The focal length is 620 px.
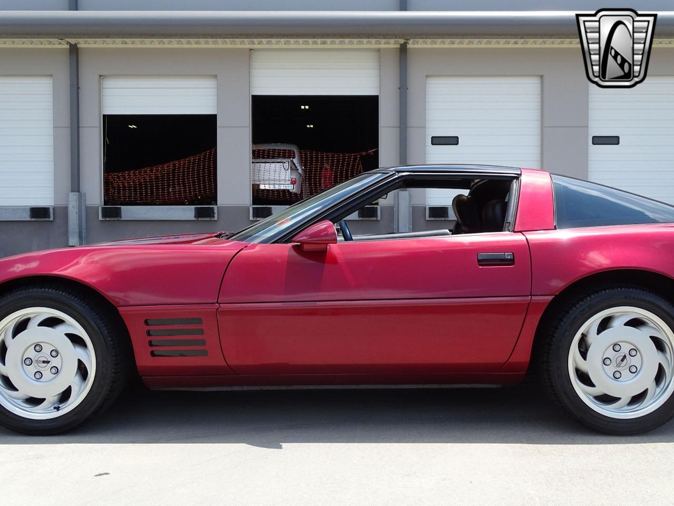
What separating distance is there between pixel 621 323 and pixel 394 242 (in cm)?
119

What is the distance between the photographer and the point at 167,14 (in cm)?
940

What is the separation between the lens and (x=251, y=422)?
10.8 ft

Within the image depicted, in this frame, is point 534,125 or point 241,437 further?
point 534,125

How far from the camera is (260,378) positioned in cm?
306

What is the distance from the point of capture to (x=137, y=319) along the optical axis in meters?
3.00

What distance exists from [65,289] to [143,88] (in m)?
8.01

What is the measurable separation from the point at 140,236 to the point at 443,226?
25.8ft

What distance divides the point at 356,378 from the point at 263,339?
503 millimetres

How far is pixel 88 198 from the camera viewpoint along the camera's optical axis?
1010cm

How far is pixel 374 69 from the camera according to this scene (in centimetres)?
1022

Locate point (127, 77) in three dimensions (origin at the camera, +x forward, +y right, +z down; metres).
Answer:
(10.24, -3.47, -2.91)

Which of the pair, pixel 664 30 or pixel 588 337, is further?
pixel 664 30

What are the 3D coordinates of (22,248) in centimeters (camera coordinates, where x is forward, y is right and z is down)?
(1004, -511, -7)

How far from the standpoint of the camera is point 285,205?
10055 mm

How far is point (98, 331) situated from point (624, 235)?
2636mm

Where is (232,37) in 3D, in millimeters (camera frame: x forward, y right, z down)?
(9727, -1644, -3383)

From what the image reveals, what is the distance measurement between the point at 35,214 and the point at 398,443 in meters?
8.86

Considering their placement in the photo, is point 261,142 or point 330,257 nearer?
point 330,257

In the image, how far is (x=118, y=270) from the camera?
3.02m

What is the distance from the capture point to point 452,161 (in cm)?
1027
